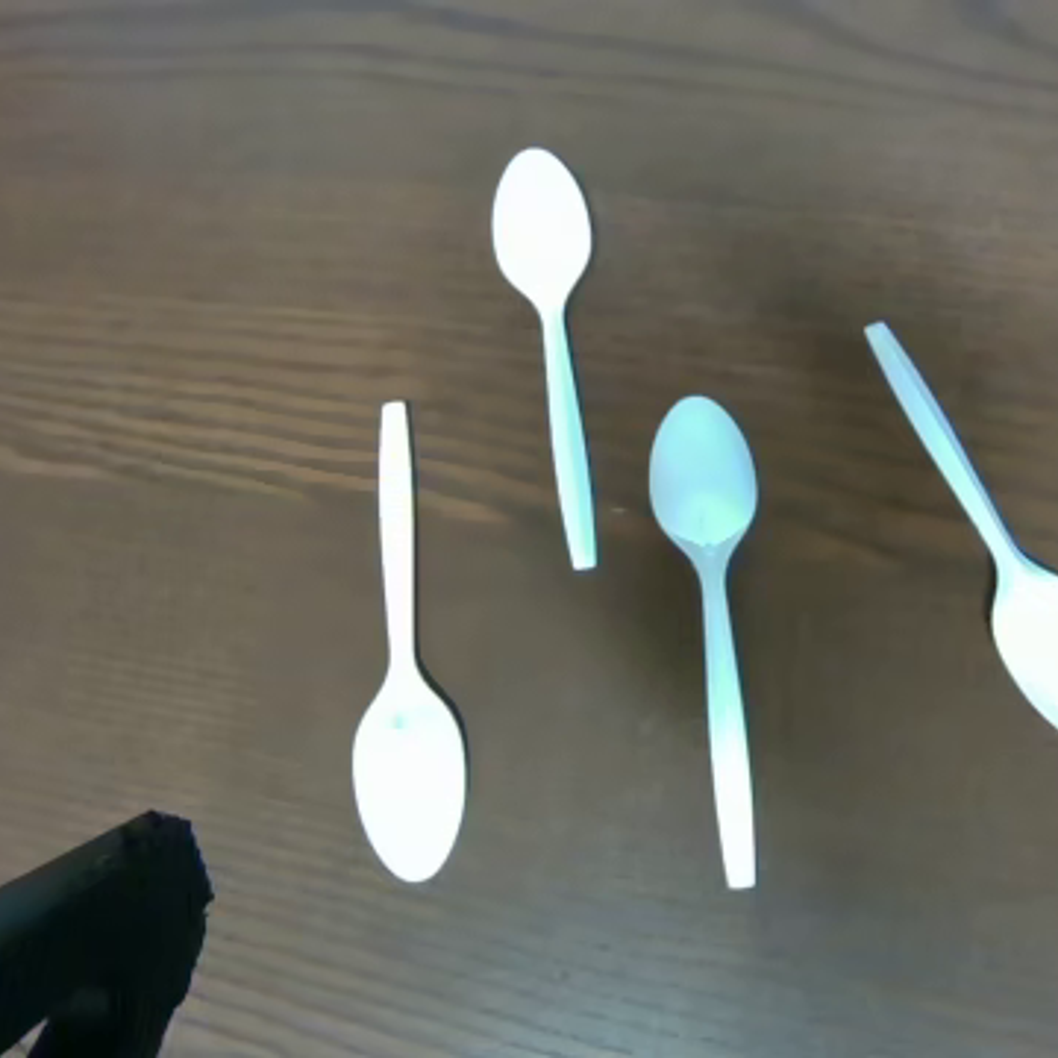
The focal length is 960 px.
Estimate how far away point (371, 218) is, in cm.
39.2
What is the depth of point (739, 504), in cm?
33.3
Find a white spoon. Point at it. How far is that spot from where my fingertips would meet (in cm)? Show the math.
Where the fingertips would meet: pixel (628, 868), depth ≈ 9.5 cm
White spoon: pixel (407, 750), depth ≈ 31.7 cm
Ahead = object depth − fingertip depth = 31.7 − 9.5 = 22.2 cm
Right of the fingertips ≈ -7.6 cm
Down from the fingertips ≈ 4.0 cm
Straight-line distance = √(ahead² + right² + down²) = √(22.2² + (-7.6)² + 4.0²) = 23.8 cm
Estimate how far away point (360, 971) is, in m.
0.298
